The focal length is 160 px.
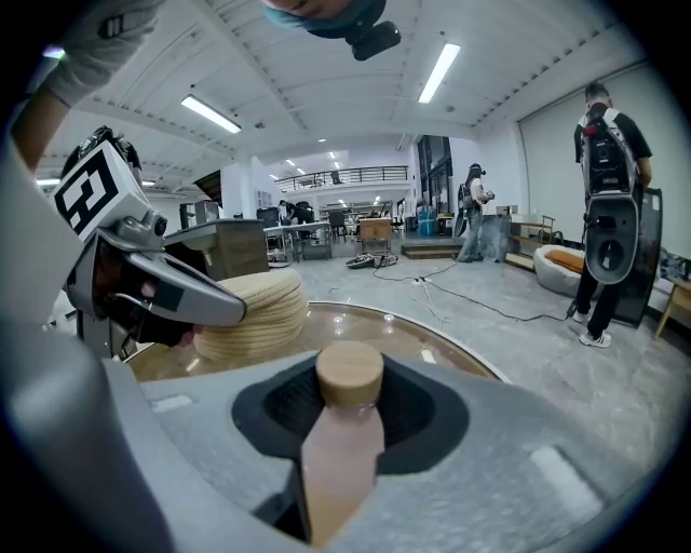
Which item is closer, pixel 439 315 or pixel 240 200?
pixel 439 315

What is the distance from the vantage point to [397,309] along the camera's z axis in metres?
1.196

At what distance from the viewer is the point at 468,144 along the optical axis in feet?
9.897

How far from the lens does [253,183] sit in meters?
3.461

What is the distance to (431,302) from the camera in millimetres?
1226

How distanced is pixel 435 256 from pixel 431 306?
2.062 metres

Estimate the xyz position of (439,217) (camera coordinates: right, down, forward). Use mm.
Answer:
(2920, -1711, 4695)

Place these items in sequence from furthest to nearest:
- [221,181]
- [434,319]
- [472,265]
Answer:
[221,181] > [472,265] > [434,319]

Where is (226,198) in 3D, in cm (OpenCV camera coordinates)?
(-339.3, -200.8, 364.4)

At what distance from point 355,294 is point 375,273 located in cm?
70.1

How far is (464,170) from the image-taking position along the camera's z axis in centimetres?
349.1

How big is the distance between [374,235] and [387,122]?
257.5cm

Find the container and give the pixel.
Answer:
(346, 433)

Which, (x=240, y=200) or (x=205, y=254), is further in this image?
(x=240, y=200)

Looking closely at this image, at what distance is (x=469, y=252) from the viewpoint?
238.6cm

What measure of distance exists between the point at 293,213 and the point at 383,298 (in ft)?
13.364

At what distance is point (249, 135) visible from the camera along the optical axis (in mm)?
2627

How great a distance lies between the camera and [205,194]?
4.088 meters
